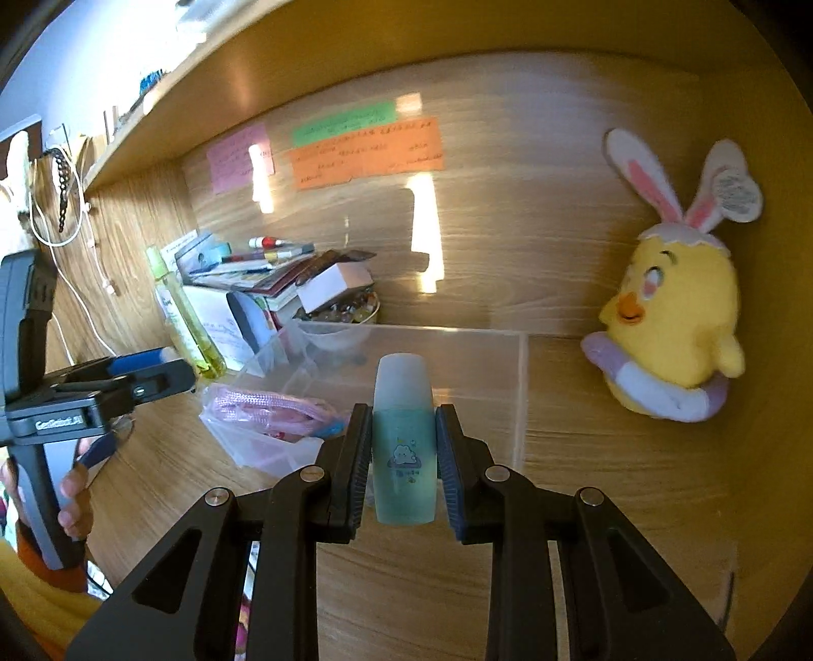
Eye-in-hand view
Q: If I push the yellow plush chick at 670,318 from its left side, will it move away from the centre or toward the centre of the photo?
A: away from the centre
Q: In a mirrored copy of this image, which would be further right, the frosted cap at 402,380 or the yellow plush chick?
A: the frosted cap
